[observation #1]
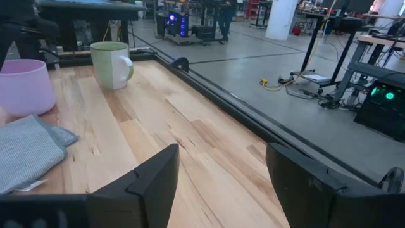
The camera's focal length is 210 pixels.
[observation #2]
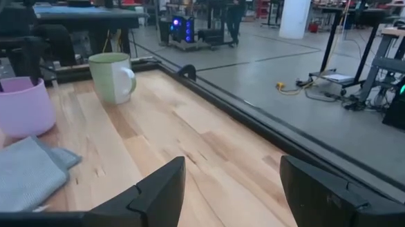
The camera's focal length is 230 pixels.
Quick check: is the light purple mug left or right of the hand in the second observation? left
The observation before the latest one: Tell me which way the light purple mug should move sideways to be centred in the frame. right
